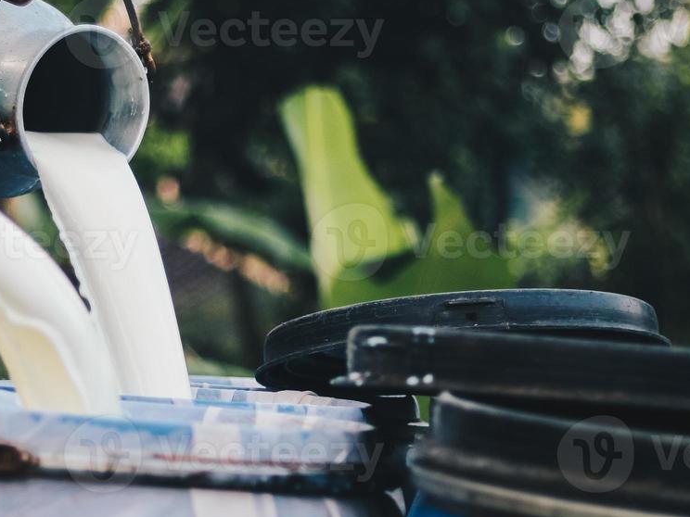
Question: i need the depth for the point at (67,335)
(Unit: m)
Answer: about 1.56 metres

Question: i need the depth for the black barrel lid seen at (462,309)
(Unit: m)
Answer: about 1.67 metres

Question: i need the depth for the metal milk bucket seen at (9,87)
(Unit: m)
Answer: about 1.86 metres

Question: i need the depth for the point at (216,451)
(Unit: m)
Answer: about 1.42 metres

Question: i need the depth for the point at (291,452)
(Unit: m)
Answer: about 1.44 metres

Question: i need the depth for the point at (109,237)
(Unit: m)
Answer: about 1.92 metres

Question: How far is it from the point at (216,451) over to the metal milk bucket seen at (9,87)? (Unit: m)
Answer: about 0.59 metres

